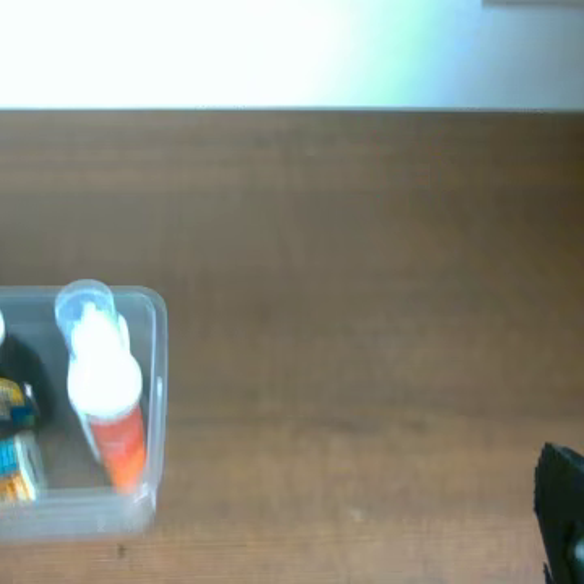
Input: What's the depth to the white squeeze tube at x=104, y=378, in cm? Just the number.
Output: 25.0
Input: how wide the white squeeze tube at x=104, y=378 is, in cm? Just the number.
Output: 3.4
